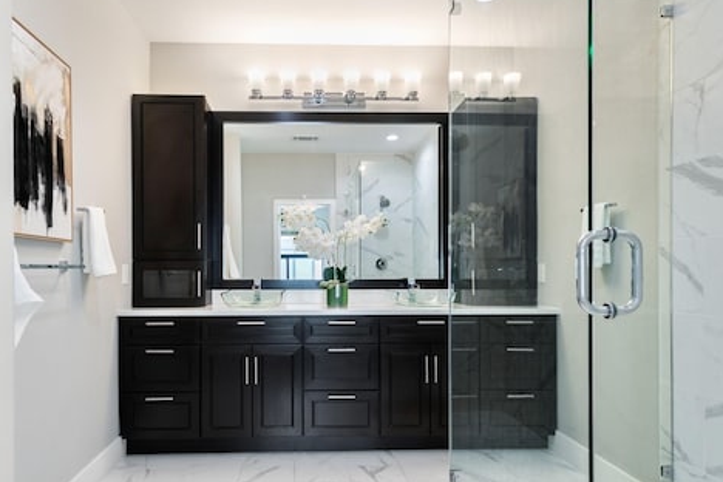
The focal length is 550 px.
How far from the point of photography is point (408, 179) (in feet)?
13.1

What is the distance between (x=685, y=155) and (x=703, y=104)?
18 cm

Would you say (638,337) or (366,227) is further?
(366,227)

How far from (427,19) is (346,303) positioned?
1915 millimetres

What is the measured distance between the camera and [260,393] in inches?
129

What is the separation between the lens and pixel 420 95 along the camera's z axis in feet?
13.3

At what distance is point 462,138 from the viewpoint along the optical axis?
2.43 metres

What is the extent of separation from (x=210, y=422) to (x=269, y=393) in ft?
1.28

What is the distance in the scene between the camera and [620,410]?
185 centimetres

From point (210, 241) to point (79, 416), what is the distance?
5.04ft

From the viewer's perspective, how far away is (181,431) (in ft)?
10.5

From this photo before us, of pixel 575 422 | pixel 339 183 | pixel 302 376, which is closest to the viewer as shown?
pixel 575 422

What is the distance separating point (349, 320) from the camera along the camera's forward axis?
337 centimetres

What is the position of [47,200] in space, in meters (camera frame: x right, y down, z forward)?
(-1.32, -0.17, 2.23)

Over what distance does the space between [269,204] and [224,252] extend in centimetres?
46

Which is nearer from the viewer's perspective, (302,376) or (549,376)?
(549,376)

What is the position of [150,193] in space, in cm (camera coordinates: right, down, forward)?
(-137, -30, 351)

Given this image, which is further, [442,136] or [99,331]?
[442,136]

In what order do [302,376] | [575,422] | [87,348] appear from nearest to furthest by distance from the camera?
[575,422] → [87,348] → [302,376]

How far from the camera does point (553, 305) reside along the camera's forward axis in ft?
6.30

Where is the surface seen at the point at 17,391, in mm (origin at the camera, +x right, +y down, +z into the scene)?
(-1293, 567, 1968)

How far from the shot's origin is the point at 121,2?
128 inches

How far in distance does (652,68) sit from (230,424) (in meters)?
2.76
